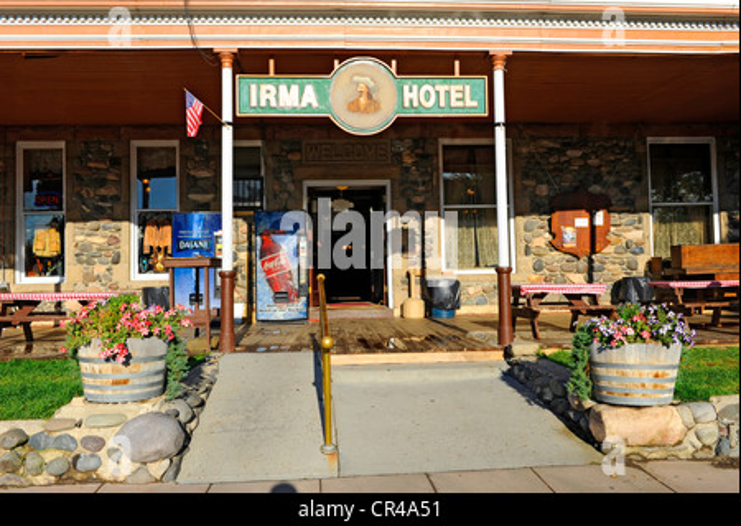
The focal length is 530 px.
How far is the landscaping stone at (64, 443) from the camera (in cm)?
357.6
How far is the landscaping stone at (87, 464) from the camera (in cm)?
353.3
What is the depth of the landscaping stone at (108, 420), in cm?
368.7
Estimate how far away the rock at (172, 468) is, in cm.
355.4
